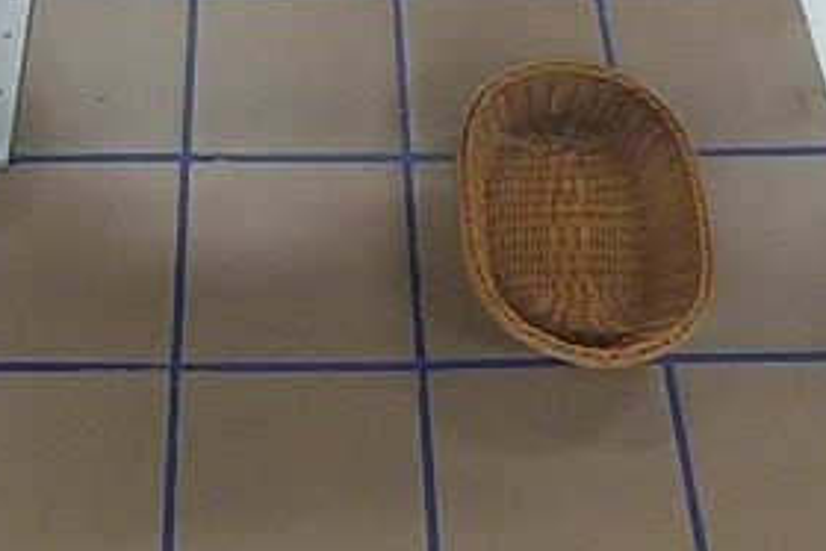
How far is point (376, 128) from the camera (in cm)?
120.0
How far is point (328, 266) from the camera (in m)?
1.12
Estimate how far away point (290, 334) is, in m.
1.08
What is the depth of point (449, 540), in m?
0.98
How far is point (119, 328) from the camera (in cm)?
108.2
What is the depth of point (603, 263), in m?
1.10
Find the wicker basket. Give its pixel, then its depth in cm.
(588, 240), 111.1 cm
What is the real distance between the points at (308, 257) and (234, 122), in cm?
18.4
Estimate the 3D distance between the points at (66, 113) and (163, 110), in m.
0.11
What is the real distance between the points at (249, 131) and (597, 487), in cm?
51.2
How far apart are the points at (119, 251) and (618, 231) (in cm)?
51.3
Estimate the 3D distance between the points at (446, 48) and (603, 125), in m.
0.20
